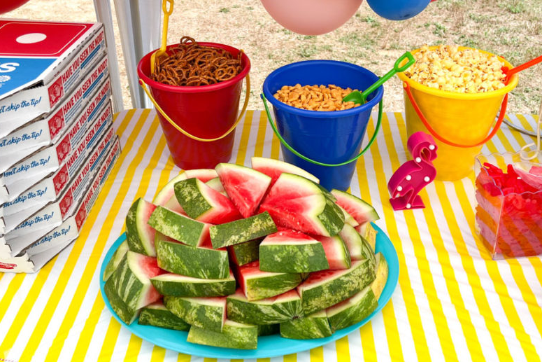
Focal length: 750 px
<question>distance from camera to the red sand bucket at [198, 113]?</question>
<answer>I'd say 1188 mm.</answer>
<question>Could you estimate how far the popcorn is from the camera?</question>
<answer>Its depth is about 1215 mm.</answer>
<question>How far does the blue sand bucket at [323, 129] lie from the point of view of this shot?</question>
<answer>1135 mm, roughly.</answer>
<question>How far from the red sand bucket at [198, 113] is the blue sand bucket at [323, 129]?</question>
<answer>Looks like 201 mm.</answer>
